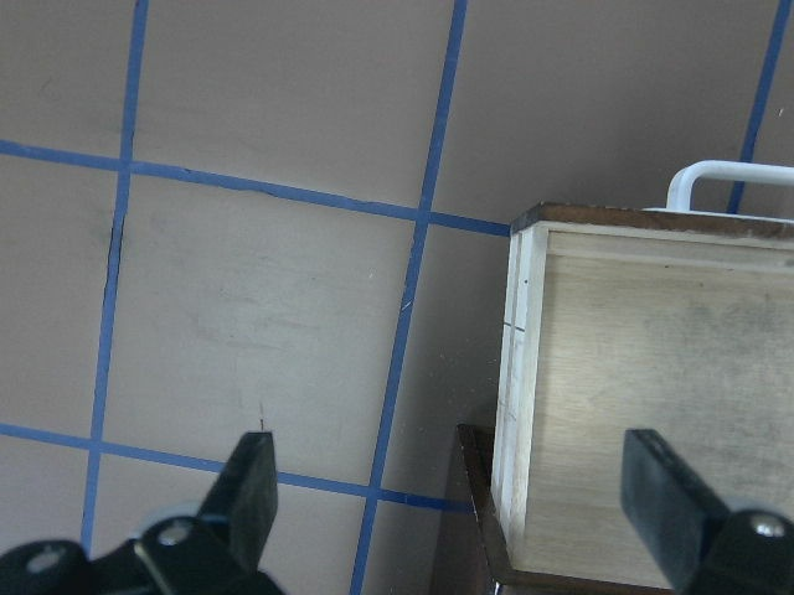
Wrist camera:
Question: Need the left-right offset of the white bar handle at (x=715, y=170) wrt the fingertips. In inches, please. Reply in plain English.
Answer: 6.9 inches to the right, roughly.

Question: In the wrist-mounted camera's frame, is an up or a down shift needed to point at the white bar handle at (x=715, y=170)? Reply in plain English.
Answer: Go up.

